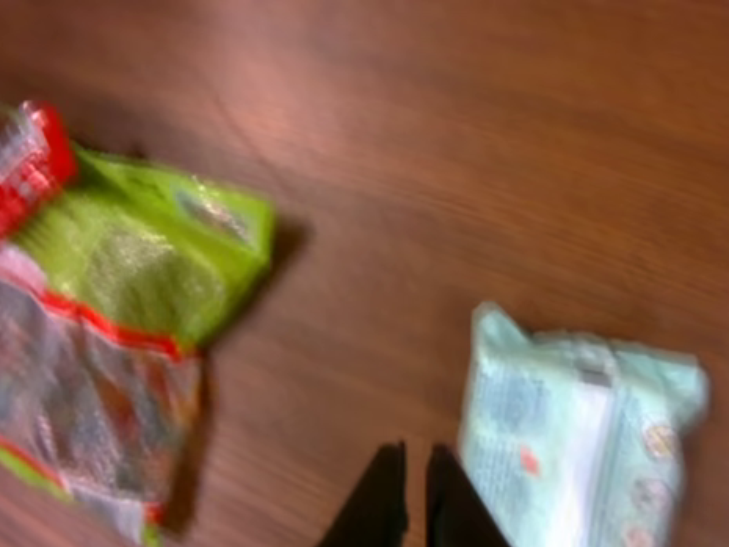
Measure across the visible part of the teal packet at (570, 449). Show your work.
True span ≈ 8.2 cm
Edges: (463, 421), (682, 478)
Apparent span = √((682 - 463)² + (478 - 421)²) = 226 px
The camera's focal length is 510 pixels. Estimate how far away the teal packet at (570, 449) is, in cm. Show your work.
Distance = focal length × true span / apparent span = 510 × 8.2 / 226 = 18.5 cm
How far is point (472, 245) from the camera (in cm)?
21.6
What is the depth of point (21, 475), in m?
0.26
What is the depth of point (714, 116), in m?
0.20
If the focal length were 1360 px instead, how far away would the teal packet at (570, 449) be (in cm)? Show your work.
Distance = focal length × true span / apparent span = 1360 × 8.2 / 226 = 49.3 cm
